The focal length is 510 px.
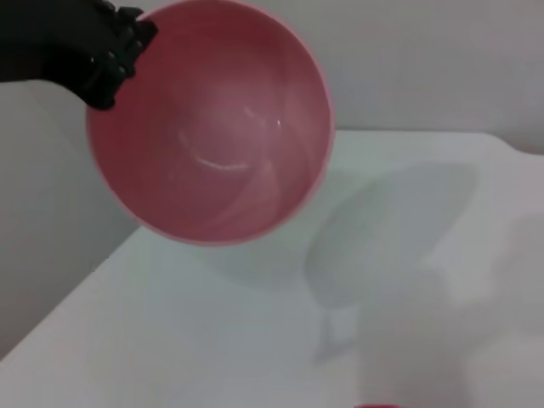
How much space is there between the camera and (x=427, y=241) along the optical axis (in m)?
0.386

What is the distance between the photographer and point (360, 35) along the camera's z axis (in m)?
0.451

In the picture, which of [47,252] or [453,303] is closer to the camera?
[453,303]

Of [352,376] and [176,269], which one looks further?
[176,269]

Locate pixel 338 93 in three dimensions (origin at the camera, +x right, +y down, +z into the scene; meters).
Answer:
(0.062, -0.115, 0.526)

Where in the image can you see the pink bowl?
(212,127)

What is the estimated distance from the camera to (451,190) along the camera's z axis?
0.415m

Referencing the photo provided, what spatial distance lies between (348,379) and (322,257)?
12.3 centimetres

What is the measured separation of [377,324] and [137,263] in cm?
32.1

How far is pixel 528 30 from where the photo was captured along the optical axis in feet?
1.179

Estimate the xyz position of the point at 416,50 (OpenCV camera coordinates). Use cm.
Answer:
(11.5, -12.8, 43.0)

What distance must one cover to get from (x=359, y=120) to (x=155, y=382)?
0.322 metres

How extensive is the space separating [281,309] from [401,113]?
0.224 meters

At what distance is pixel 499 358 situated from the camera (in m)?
0.292

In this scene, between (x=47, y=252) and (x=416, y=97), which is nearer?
(x=416, y=97)

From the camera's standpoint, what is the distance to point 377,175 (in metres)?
0.481

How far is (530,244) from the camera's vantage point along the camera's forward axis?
33.9 centimetres

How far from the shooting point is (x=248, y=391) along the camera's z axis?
0.366 m
